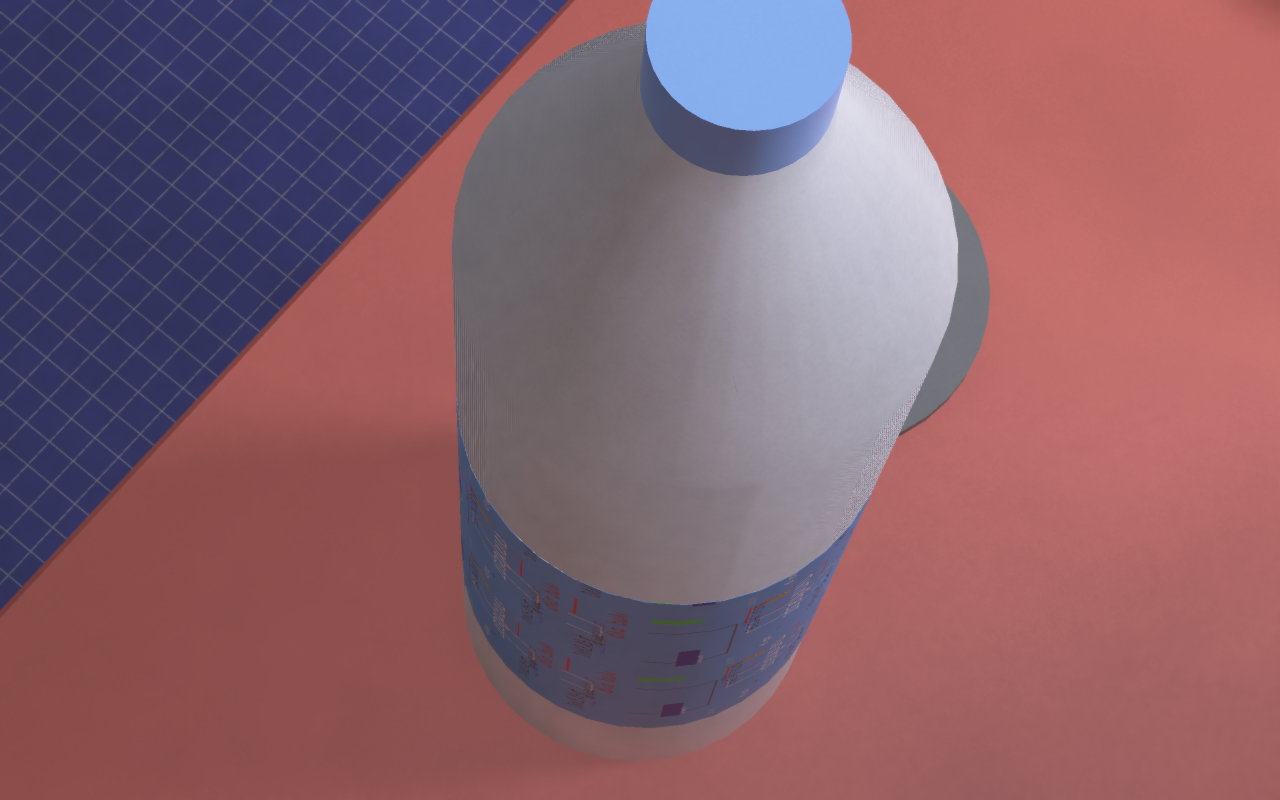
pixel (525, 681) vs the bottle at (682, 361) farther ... Pixel (525, 681).
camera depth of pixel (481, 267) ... 0.44m.
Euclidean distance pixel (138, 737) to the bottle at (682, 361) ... 0.28m.
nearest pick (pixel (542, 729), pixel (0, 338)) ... Pixel (542, 729).
